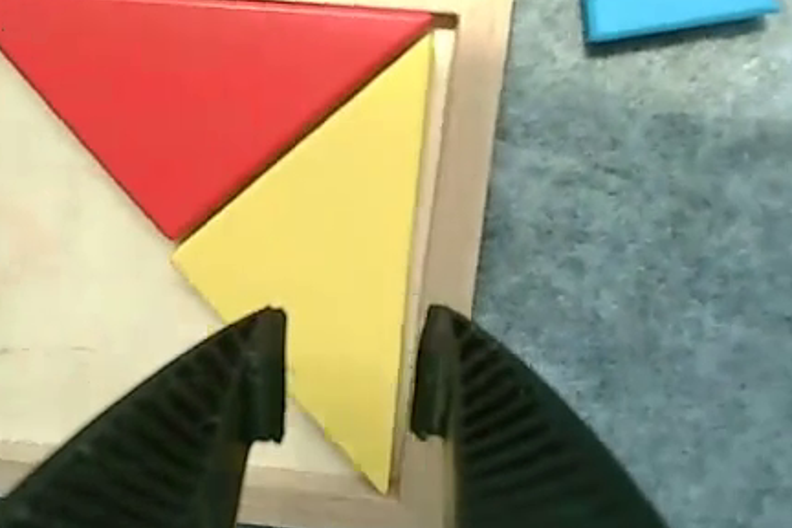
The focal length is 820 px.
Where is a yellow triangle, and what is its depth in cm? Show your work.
Position in the image: (310, 242)
Edge pixels: (185, 241), (408, 264)
Apparent size = sqrt((408 - 185)^2 + (264 - 241)^2) = 224 px
Real size ≈ 4.6 cm
Distance = focal length * real size / apparent size = 820 * 4.6 / 224 = 16.8 cm
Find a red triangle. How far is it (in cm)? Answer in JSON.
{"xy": [187, 94], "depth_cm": 16.4}
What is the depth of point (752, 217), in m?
0.169
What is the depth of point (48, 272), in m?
0.179
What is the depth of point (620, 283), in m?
0.173
